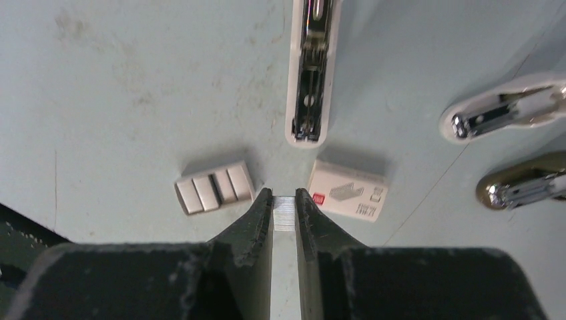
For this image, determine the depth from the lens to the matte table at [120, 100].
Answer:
Its depth is about 209 millimeters.
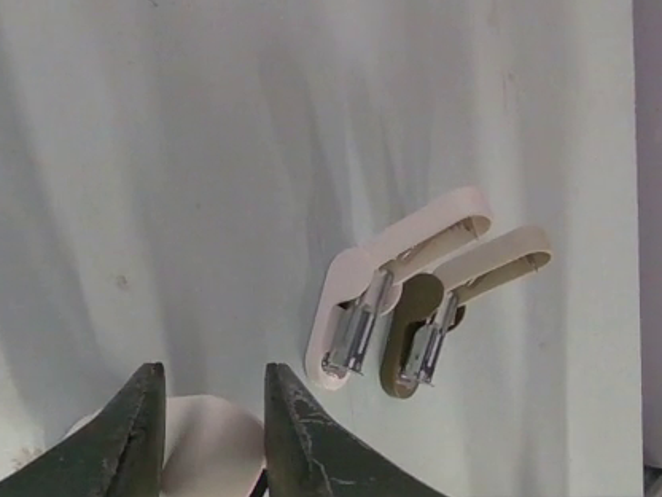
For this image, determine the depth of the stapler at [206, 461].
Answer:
Its depth is about 142 millimeters.
